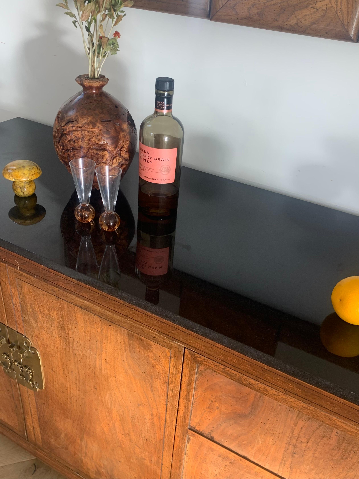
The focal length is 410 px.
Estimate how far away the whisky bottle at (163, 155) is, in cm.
88.5
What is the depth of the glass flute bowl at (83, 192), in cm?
86.9
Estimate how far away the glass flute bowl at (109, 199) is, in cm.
86.0
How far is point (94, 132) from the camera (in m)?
0.93
